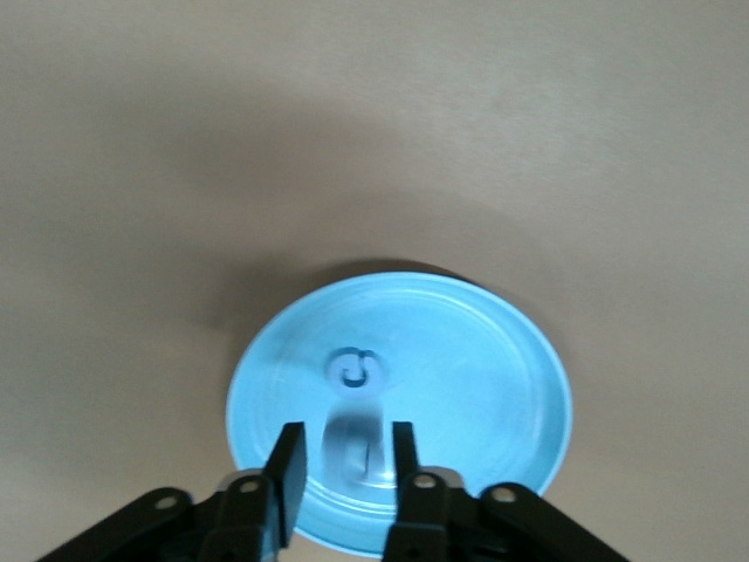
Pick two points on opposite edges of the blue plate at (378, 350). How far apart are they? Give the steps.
Real size ≈ 19.0 cm
Edges: (238, 465), (549, 344)
Apparent size = √((549 - 238)² + (465 - 344)²) = 334 px
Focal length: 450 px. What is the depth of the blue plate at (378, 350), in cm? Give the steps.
Depth = focal length · real size / apparent size = 450 · 19.0 / 334 = 25.6 cm
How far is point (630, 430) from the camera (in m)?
0.288
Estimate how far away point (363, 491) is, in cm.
29.7
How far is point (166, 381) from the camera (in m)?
0.276
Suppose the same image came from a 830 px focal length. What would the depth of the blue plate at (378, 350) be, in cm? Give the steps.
Depth = focal length · real size / apparent size = 830 · 19.0 / 334 = 47.2 cm
